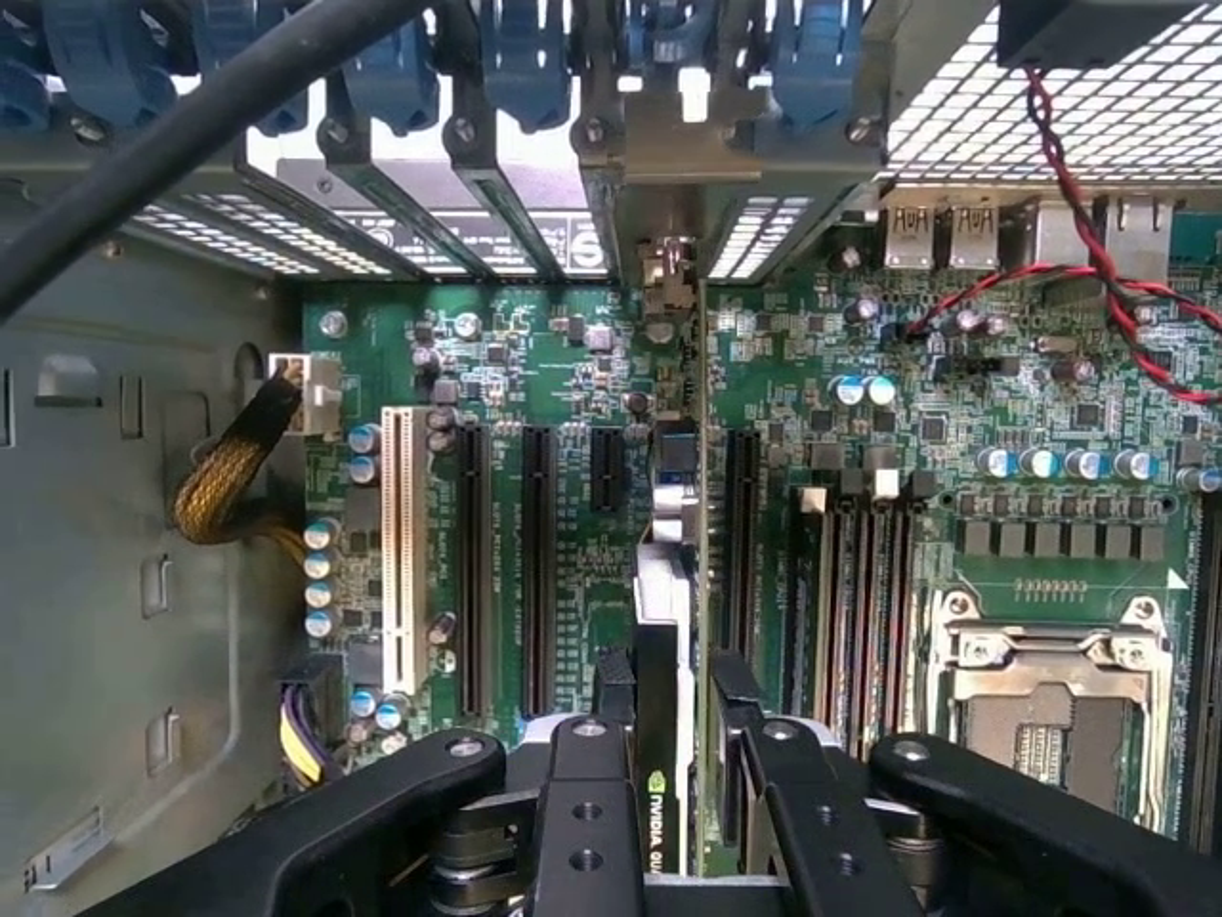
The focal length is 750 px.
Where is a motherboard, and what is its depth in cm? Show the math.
Location: (940, 530)
Edges: (308, 488), (1202, 564)
Size in the image = sqrt((1202 - 308)**2 + (564 - 488)**2) = 897 px
Actual size ~ 27.4 cm
Depth = focal length * actual size / size in the image = 750 * 27.4 / 897 = 22.9 cm
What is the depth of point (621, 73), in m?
0.114
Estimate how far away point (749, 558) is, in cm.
22.7
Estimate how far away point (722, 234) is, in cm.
15.7
